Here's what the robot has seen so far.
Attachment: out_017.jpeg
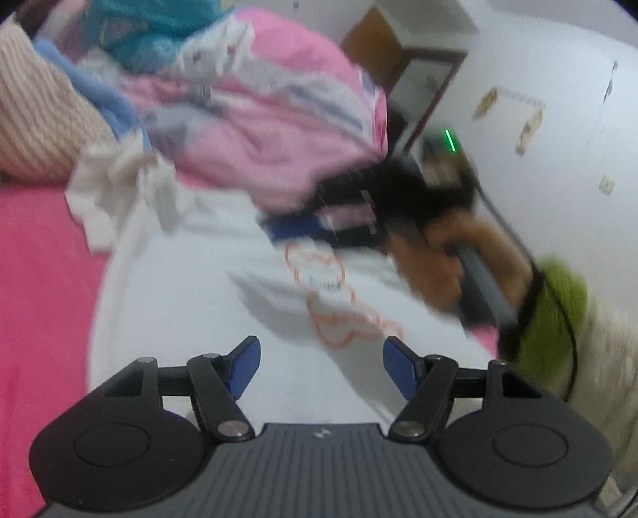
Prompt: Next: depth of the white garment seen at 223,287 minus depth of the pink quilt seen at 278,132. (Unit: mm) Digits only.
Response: -327

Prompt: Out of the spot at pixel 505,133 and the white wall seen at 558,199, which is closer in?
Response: white wall seen at 558,199

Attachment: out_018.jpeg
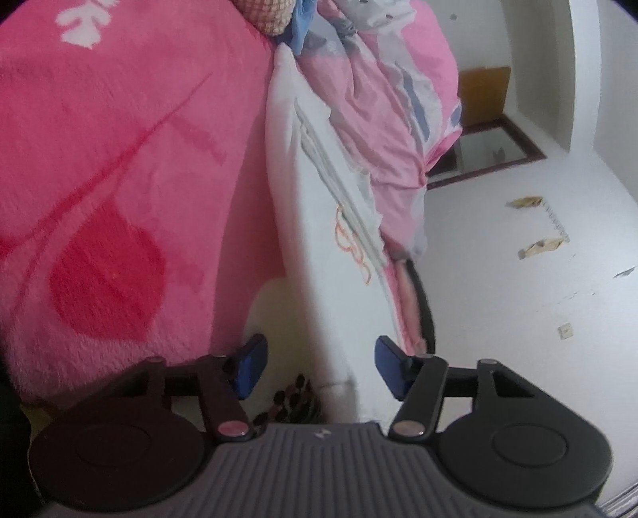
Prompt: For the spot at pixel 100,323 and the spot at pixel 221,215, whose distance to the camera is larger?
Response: spot at pixel 221,215

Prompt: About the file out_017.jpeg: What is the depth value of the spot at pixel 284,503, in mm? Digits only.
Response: 40

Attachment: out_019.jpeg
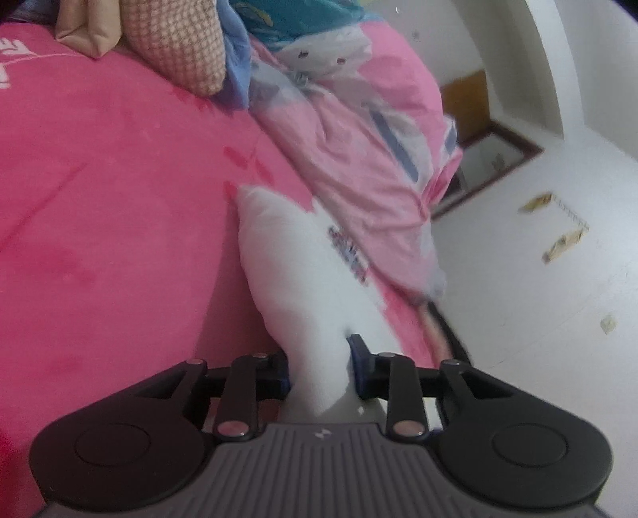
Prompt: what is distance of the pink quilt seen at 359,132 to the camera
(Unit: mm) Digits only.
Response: 657

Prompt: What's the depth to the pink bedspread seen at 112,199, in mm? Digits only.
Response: 142

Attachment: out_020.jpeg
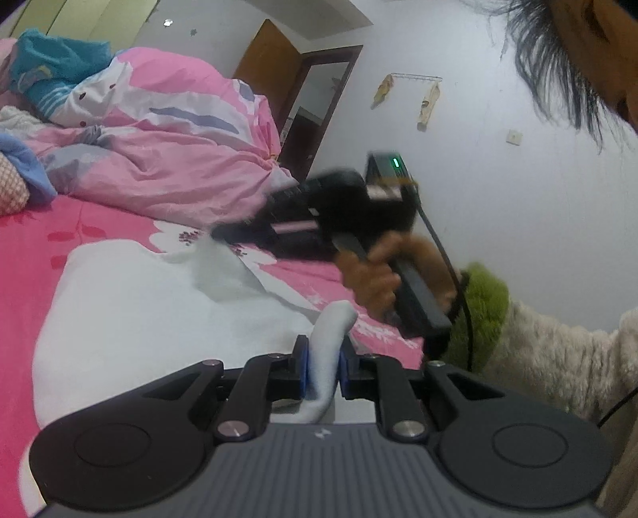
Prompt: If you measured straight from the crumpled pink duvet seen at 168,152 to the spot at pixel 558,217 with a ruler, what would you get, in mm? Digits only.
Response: 1655

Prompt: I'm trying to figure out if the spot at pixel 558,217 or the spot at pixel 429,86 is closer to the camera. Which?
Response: spot at pixel 558,217

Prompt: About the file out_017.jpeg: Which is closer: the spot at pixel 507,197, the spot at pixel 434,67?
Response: spot at pixel 507,197

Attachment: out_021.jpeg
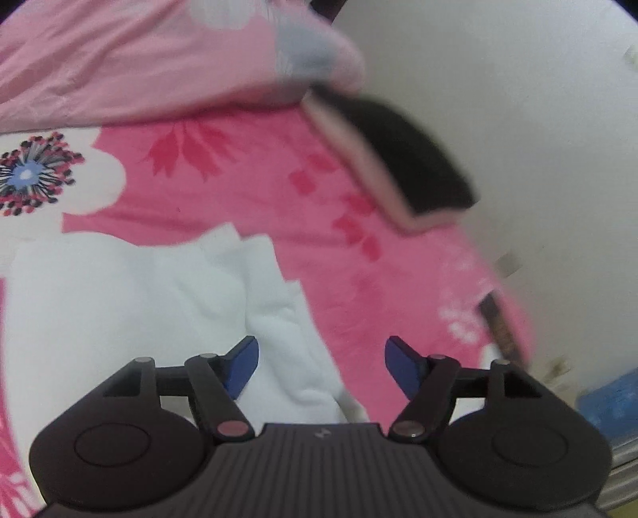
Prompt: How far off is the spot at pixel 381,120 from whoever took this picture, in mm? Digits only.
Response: 419

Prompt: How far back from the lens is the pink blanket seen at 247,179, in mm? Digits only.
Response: 321

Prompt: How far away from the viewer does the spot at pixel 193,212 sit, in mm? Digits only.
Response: 262

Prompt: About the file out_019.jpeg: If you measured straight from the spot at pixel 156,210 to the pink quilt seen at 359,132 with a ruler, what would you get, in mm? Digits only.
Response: 602

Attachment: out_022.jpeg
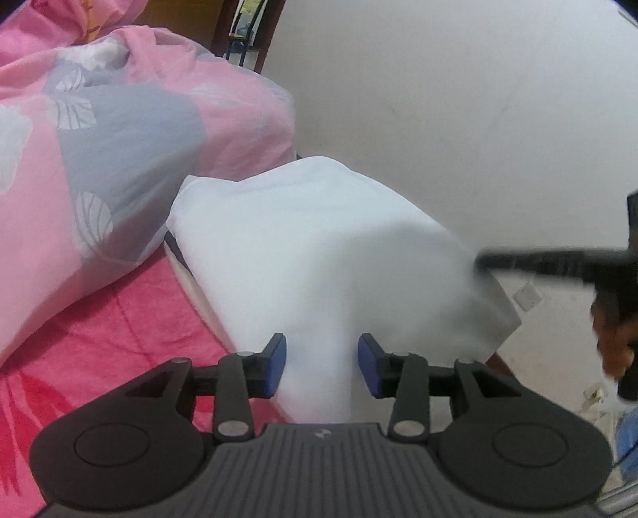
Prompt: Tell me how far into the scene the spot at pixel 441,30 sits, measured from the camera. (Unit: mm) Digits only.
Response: 668

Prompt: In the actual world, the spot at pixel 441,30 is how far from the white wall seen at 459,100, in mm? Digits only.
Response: 261

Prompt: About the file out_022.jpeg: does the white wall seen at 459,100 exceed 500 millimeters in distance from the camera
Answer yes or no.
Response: yes

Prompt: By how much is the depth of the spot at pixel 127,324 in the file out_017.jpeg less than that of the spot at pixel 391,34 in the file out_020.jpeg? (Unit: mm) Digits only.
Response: 1682

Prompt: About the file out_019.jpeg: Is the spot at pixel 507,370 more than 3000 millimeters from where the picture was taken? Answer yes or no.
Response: no

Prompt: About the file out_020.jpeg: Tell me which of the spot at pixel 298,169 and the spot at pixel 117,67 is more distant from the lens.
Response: spot at pixel 298,169

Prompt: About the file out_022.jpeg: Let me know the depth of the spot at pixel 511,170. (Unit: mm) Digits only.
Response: 726

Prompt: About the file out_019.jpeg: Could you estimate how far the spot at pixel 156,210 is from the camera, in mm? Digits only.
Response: 175

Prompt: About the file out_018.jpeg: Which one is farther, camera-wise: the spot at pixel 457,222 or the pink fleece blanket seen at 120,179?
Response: spot at pixel 457,222

